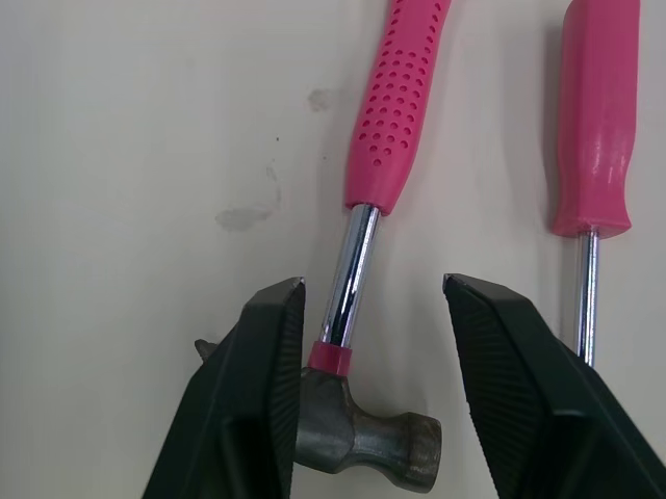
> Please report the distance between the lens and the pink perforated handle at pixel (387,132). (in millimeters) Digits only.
127
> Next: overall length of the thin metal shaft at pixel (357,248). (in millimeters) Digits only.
42
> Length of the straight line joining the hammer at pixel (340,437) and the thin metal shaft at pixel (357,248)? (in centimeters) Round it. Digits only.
5
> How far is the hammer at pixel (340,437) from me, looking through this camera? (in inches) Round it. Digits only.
4
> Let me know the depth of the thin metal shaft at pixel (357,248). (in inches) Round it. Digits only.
5
